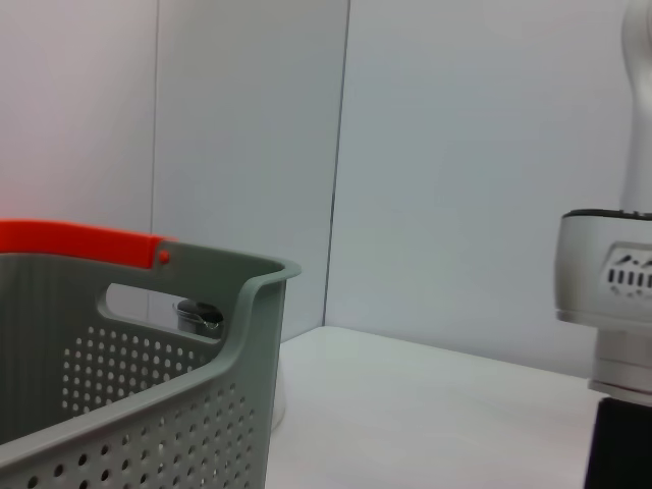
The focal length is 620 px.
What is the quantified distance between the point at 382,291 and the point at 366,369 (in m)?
0.17

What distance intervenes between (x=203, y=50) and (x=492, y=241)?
45.9cm

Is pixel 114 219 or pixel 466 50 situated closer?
pixel 114 219

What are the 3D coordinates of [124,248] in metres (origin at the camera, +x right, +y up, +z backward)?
(-0.136, 0.000, -0.436)

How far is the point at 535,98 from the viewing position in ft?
2.66

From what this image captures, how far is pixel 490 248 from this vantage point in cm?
85.2

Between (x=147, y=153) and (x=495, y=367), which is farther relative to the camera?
(x=495, y=367)

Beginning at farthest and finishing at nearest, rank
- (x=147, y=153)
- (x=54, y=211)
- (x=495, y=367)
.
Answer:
(x=495, y=367), (x=147, y=153), (x=54, y=211)

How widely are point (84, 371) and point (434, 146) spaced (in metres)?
0.58

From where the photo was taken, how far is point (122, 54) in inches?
21.17

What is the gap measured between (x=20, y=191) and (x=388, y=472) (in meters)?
0.37

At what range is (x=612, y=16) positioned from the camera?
76.9 centimetres

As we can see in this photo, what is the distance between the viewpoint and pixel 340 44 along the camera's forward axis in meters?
0.89

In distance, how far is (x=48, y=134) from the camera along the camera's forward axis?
19.02 inches

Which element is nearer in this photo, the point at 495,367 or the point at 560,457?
the point at 560,457

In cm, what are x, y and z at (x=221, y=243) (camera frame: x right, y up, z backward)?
(-11.0, 0.5, -69.9)

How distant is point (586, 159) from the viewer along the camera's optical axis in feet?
2.61

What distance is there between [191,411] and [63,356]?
22.1cm

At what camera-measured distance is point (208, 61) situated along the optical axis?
25.16 inches

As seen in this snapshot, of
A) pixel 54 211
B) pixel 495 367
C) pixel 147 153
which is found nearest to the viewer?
pixel 54 211

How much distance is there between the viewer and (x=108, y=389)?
1.472 feet

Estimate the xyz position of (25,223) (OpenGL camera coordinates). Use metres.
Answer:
(-0.211, 0.018, -0.451)

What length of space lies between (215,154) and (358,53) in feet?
1.11
